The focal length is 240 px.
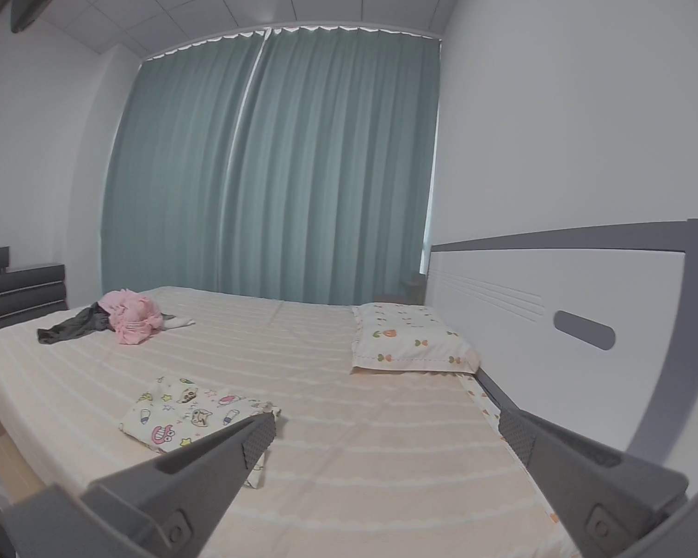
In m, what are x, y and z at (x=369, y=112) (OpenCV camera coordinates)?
(0.135, -1.352, 1.736)

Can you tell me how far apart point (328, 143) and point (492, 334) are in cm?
179.6

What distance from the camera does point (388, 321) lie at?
3.142 feet

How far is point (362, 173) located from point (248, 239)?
1.042m

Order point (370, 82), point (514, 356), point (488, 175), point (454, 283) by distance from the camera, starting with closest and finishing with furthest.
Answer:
1. point (514, 356)
2. point (488, 175)
3. point (454, 283)
4. point (370, 82)

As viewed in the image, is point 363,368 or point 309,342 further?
point 309,342

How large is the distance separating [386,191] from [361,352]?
4.780ft

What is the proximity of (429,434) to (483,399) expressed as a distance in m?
0.230

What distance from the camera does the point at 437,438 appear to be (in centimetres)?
40.3

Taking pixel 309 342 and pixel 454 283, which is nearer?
pixel 309 342

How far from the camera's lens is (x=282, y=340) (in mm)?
889

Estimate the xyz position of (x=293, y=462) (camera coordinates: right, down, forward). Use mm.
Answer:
(-103, 305, 338)

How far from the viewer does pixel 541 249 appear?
1.473ft

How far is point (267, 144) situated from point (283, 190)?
1.392 ft

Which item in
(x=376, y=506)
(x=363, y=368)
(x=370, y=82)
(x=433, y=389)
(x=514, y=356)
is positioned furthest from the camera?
(x=370, y=82)

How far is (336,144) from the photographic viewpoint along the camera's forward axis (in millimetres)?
1775

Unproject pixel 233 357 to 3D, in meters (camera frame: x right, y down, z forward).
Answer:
(-0.371, 0.240, 0.708)

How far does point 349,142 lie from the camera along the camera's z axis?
177.4 cm

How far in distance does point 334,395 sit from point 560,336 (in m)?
0.526

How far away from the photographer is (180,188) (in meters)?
1.868

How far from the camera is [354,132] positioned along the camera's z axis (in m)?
1.763

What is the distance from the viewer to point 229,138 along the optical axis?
1815 millimetres

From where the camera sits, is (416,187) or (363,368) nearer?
(363,368)
